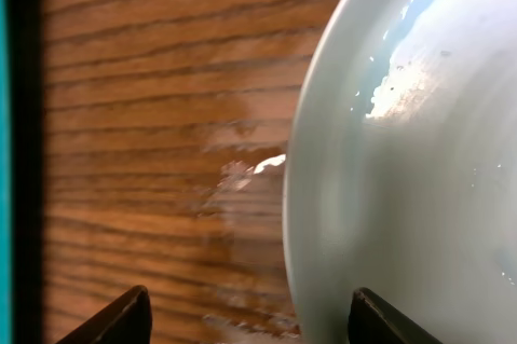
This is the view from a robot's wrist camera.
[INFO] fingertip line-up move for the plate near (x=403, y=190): right: 4.4 cm and up: 2.7 cm
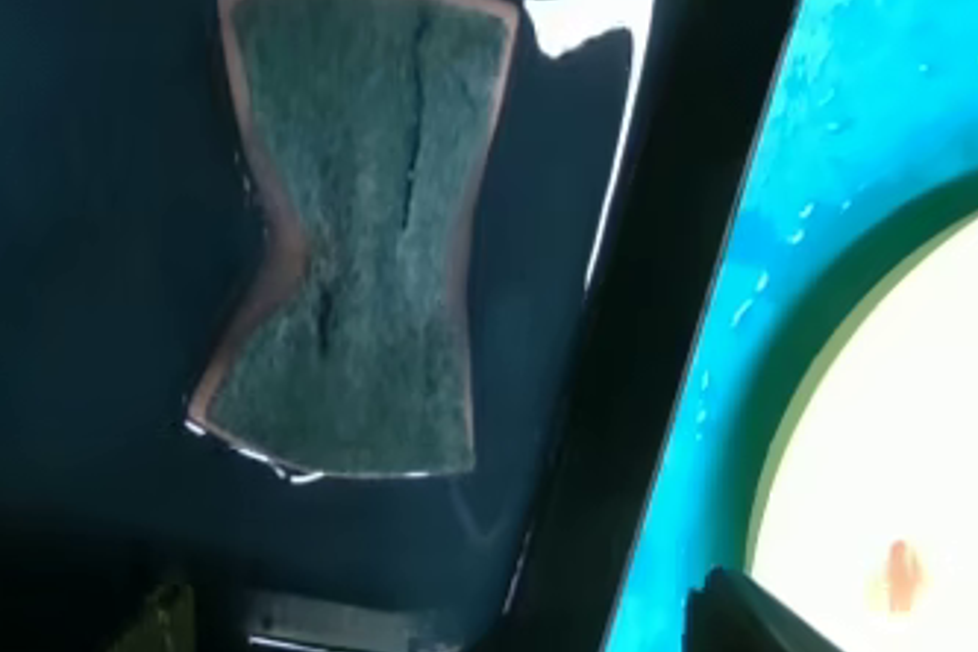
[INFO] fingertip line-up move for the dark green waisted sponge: left: 1.7 cm and up: 0.2 cm
